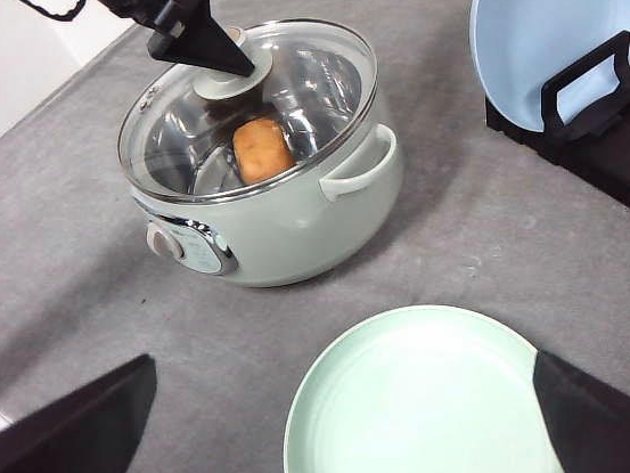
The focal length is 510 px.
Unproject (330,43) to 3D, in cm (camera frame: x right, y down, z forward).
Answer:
(1.5, -18.3, 49.5)

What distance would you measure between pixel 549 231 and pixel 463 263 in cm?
8.1

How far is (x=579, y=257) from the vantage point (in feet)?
1.384

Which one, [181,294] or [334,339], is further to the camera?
[181,294]

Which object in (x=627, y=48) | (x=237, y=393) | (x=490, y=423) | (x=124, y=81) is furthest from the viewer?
(x=124, y=81)

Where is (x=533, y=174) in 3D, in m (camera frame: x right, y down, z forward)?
(0.212, -0.060, 0.491)

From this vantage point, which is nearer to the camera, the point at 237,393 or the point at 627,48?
the point at 237,393

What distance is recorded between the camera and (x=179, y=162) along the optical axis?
1.696 ft

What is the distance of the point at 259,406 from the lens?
425 millimetres

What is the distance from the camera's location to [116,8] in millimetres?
372

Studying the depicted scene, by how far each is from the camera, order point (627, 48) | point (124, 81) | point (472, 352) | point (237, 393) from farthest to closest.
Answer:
point (124, 81) → point (627, 48) → point (237, 393) → point (472, 352)

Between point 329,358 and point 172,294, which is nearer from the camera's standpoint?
point 329,358

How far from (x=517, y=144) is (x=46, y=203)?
590 mm

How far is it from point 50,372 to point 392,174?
0.379 meters

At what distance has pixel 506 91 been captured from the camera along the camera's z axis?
481mm

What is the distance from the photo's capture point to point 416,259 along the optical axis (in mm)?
470

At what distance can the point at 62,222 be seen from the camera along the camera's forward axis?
26.17 inches

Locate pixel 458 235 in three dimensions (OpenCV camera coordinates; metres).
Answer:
(0.133, -0.001, 0.472)

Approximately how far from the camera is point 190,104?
0.525m

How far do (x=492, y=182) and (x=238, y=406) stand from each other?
315 mm

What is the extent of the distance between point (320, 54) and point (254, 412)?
13.21 inches

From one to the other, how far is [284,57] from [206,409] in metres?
0.342

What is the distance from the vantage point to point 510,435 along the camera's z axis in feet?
1.131
